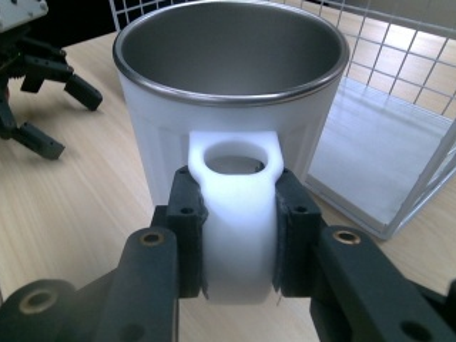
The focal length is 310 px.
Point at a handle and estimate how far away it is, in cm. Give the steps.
Position in the image: (237, 188)
Endpoints: (235, 133), (235, 302)
Span in pixels = 302 − 133 = 169 px
Real span ≈ 5.0 cm
Distance = focal length × real span / span in pixels = 310 × 5.0 / 169 = 9.2 cm
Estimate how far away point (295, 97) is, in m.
0.092
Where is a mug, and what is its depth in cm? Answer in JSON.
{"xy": [231, 66], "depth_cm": 18.8}
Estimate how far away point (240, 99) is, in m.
0.090
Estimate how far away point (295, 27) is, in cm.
16.2
